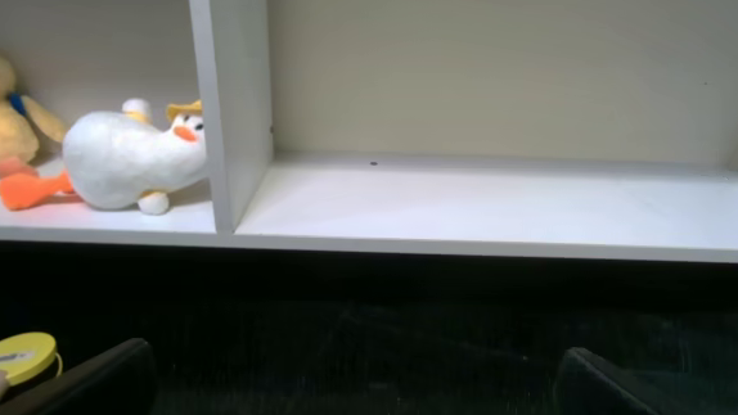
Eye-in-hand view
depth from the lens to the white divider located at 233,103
That's 12.2 inches.
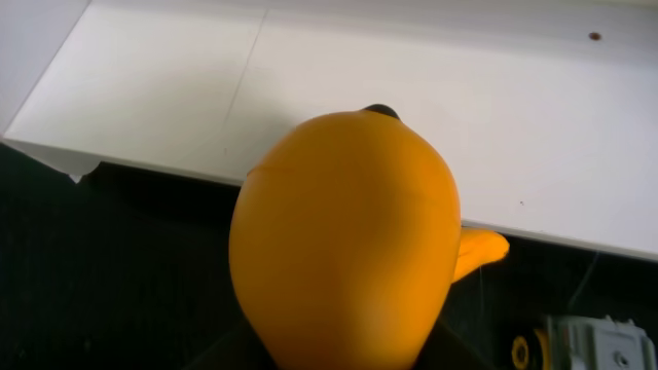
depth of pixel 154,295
That's 11.3 inches.
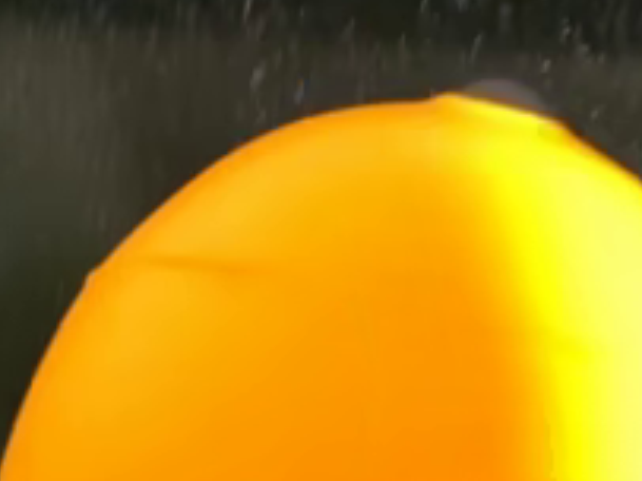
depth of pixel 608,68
That's 8.5 inches.
